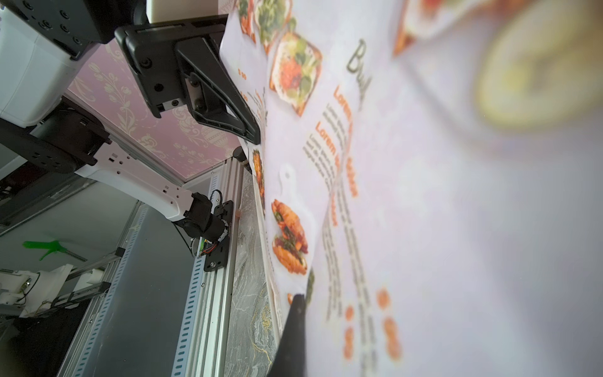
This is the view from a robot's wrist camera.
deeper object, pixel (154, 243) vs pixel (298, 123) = pixel (154, 243)
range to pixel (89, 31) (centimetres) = 19.0
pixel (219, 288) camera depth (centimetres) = 53.0
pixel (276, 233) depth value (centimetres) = 12.4
